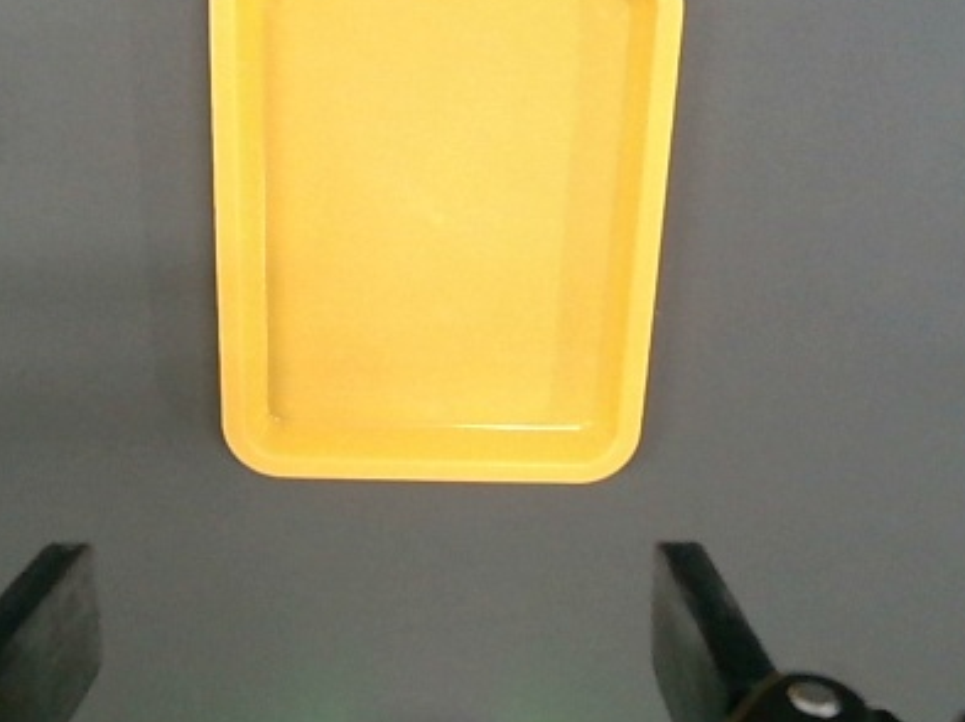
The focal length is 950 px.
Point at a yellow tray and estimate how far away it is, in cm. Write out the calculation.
Position in the image: (443, 114)
Endpoints: (217, 202), (661, 216)
Apparent size = sqrt((661 - 217)^2 + (216 - 202)^2) = 444 px
Real size: about 26.3 cm
Distance from the camera = focal length * real size / apparent size = 950 * 26.3 / 444 = 56.3 cm
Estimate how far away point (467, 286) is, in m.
0.60
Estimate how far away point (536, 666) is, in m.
0.69
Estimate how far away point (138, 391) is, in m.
0.62
